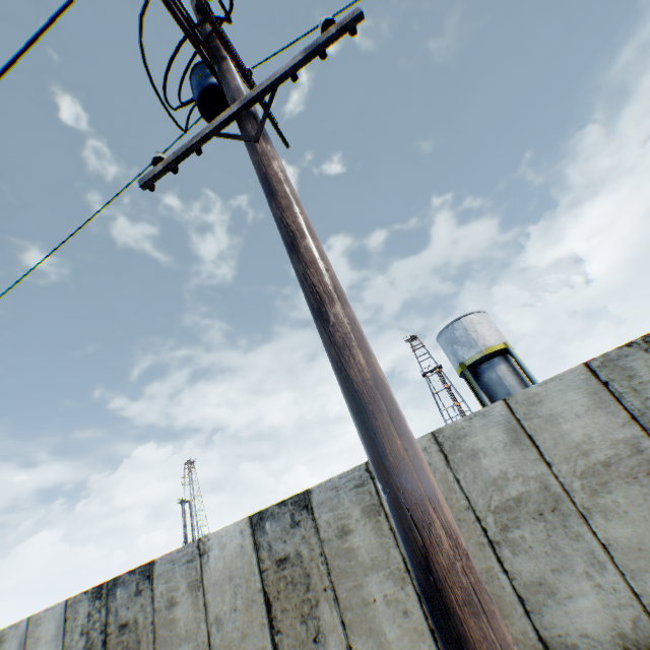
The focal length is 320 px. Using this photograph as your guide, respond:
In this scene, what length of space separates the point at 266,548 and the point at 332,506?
1432 mm

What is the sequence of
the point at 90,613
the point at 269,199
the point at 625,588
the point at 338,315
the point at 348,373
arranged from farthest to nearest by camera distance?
the point at 90,613, the point at 625,588, the point at 269,199, the point at 338,315, the point at 348,373

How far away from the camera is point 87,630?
6508 mm

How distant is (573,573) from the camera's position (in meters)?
3.98

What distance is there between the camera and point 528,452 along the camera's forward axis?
462 centimetres

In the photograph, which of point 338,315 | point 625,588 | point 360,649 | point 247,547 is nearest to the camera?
point 338,315

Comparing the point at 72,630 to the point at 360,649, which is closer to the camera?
the point at 360,649

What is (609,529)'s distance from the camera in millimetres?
3992

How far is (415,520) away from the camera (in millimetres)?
1124

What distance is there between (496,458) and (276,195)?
4.76 m

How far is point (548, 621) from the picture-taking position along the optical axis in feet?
12.8

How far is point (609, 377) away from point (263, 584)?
6.25 m

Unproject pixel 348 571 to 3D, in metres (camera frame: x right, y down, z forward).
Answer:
(0.37, 3.78, 4.99)

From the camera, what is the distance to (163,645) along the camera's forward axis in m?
5.75

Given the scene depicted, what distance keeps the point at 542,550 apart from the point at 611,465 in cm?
142

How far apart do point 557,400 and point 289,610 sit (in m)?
5.21

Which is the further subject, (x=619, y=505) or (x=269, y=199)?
(x=619, y=505)

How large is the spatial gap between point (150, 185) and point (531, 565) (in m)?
6.17

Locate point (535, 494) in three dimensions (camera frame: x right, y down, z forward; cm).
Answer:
(286, 230, 441)

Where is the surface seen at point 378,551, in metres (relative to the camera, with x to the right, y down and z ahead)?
(0.81, 3.44, 4.93)

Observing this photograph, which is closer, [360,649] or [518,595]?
[518,595]

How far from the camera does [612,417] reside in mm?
4383

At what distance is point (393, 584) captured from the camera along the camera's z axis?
469 centimetres
